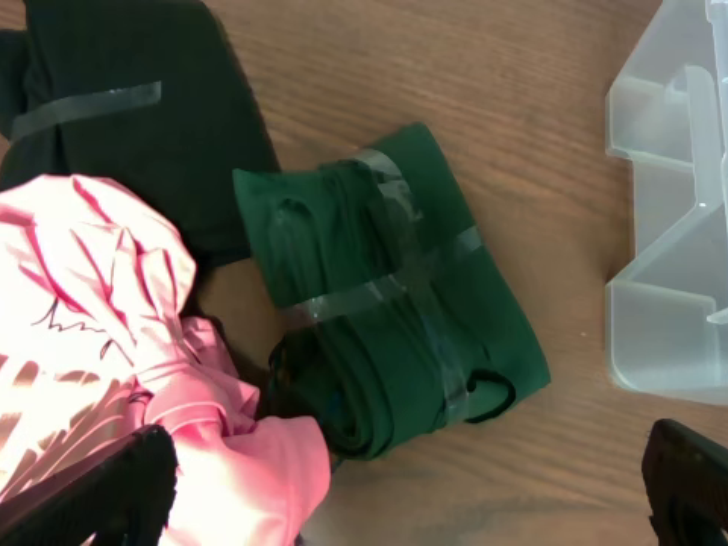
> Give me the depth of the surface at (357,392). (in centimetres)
Looks like 23.1 cm.
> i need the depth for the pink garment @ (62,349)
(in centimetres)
I'd say 23.5 cm.
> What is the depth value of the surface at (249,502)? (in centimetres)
Maybe 20.5 cm.
